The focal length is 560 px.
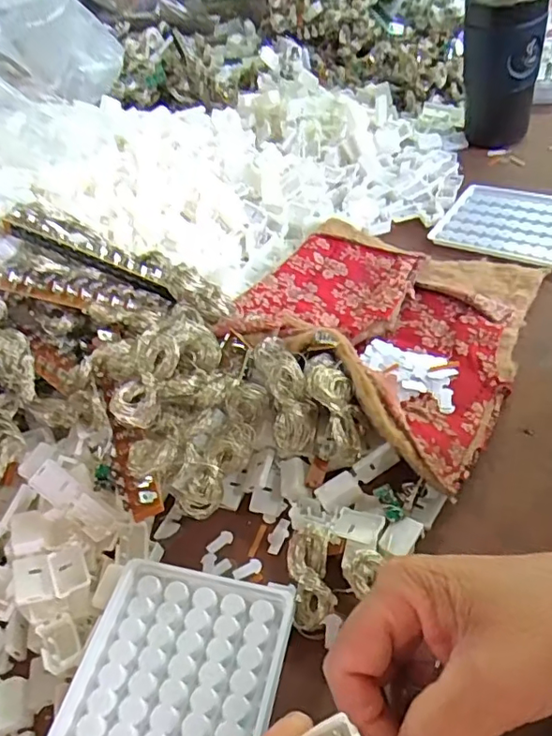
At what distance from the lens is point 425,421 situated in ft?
1.15

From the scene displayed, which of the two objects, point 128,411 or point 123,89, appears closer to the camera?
point 128,411

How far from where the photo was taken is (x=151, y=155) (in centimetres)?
57.2

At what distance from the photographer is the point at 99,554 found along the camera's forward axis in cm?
33.2

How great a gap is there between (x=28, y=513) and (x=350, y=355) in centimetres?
21.7

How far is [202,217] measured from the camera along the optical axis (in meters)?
0.54

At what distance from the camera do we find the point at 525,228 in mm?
490

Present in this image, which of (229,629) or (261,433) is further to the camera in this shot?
(261,433)

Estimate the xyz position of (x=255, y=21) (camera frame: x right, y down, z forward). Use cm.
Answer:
(-3.4, -59.0, 100.9)

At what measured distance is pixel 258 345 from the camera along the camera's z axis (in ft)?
1.18

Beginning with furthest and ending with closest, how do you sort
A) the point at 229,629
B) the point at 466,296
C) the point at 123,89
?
the point at 123,89 > the point at 466,296 > the point at 229,629

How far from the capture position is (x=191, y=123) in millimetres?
630

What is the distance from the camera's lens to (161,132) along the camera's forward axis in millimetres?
594

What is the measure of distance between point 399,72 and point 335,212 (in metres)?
0.26

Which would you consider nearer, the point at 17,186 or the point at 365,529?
the point at 365,529

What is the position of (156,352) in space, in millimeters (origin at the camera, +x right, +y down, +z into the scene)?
(-70, -9, 329)

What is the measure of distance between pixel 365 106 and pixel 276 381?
43.0 cm

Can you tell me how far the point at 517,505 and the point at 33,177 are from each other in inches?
17.94

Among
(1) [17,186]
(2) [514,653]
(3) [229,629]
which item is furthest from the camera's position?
(1) [17,186]

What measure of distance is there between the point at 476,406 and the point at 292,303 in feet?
0.56

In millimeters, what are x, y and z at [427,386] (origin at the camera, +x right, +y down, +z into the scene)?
(104, 13, 379)

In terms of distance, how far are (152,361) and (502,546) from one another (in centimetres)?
22.4

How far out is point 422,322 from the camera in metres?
0.42
